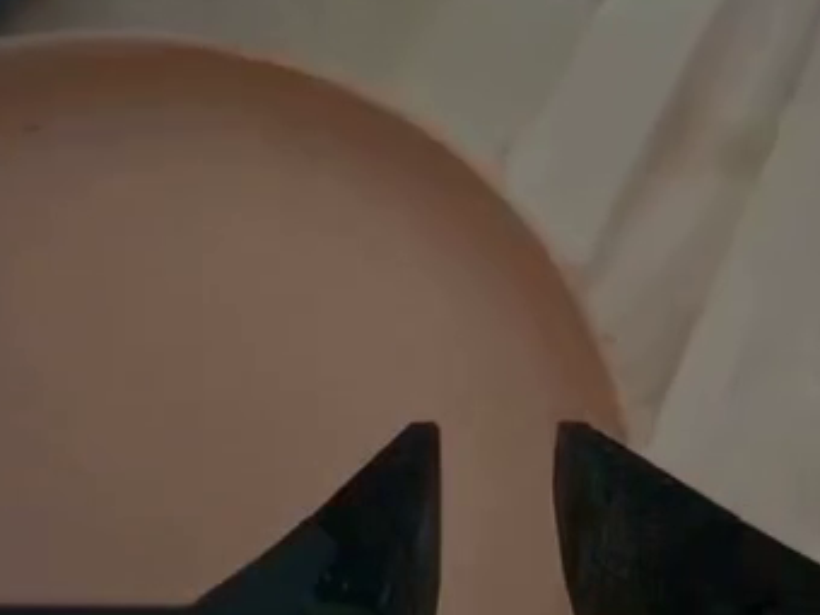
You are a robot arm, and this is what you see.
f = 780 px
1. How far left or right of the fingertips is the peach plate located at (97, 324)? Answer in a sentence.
The left/right gap between the gripper fingers and the peach plate located at (97, 324) measures 0.095 meters to the left.
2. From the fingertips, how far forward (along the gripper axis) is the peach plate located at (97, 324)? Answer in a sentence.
Counting only the direction the gripper points, the peach plate located at (97, 324) is ahead of the jaw tips by 0.084 meters.
